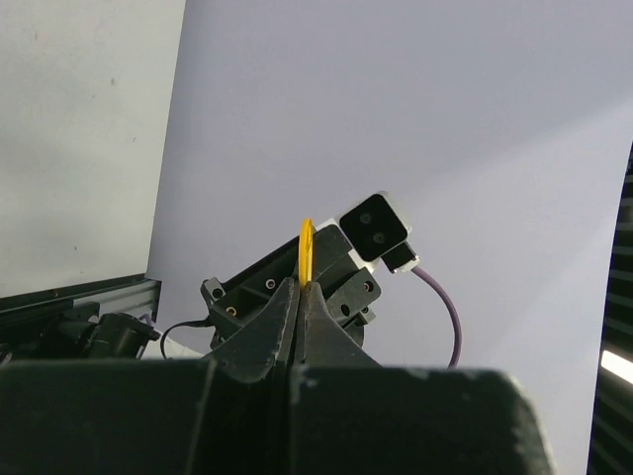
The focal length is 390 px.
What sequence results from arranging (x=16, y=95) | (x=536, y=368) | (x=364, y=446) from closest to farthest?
(x=364, y=446), (x=16, y=95), (x=536, y=368)

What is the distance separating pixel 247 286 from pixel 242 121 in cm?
64.6

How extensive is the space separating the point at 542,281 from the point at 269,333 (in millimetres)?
811

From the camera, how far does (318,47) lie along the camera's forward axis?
0.79 m

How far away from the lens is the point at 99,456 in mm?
30

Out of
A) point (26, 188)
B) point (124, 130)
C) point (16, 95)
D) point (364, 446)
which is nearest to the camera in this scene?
point (364, 446)

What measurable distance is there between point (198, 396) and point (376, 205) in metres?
0.26

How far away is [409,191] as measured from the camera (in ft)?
2.55

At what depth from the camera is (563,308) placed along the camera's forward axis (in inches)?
29.74

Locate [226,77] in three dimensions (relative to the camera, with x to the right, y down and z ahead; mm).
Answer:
(-182, -342, 807)

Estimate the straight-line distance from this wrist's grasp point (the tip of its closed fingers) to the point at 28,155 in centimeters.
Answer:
47.5

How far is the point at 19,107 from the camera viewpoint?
44.0 centimetres

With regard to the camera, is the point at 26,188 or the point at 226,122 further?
the point at 226,122

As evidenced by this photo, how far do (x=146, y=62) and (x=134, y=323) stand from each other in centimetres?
44.4

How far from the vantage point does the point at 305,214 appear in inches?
31.37

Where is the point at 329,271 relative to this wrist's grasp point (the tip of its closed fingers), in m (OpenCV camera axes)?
(0.015, 0.002, 0.099)

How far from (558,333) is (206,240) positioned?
0.73 m

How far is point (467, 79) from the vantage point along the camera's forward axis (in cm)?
76.8

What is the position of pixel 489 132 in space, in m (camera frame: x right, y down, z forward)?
(0.346, -0.217, 0.765)

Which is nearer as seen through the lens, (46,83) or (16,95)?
(16,95)

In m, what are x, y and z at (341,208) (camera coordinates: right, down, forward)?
(0.055, -0.068, 0.790)

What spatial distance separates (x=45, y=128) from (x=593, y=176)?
0.92 metres

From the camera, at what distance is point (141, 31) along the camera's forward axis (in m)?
0.64

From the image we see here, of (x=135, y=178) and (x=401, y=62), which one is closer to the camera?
(x=135, y=178)

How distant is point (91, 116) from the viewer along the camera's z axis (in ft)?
1.82

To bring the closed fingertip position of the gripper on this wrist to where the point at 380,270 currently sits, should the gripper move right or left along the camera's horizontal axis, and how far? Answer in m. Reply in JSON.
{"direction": "right", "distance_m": 0.137}

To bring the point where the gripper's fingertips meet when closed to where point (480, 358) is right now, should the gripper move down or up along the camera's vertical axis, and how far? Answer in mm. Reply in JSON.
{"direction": "down", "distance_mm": 215}
